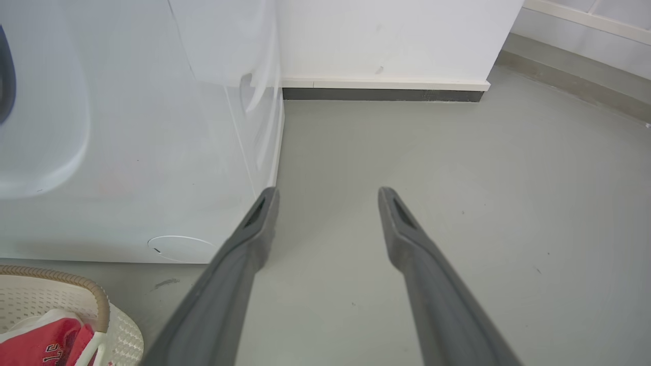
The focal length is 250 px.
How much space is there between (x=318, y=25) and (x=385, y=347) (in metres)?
0.76

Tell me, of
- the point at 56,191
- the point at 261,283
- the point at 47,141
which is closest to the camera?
the point at 47,141

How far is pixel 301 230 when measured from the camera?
533 millimetres

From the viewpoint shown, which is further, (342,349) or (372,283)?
(372,283)

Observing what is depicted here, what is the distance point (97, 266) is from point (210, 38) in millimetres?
505

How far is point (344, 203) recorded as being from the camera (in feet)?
1.90

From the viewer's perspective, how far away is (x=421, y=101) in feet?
2.80

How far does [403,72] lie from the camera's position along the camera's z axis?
78.2 cm

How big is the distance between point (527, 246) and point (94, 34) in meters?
0.72

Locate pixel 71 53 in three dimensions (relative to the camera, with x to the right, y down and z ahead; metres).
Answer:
(-0.191, -0.097, 0.181)

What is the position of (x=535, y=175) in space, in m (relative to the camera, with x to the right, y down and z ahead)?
(0.562, -0.014, 0.649)

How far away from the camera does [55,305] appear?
37.2cm

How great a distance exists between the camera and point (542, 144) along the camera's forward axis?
729mm

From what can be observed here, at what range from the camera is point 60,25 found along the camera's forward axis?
6.43 inches

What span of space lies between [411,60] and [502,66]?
592 millimetres

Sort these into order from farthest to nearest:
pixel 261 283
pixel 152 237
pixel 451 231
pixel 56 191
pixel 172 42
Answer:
pixel 451 231, pixel 261 283, pixel 152 237, pixel 56 191, pixel 172 42

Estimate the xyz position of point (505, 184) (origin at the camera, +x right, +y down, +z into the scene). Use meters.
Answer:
(0.460, 0.011, 0.623)

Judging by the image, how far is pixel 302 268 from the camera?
0.48 m

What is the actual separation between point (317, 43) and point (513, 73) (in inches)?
33.74

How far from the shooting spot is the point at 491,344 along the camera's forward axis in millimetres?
54

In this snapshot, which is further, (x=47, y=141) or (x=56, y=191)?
(x=56, y=191)

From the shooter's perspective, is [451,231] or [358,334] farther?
[451,231]

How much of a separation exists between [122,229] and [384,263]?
0.43 m
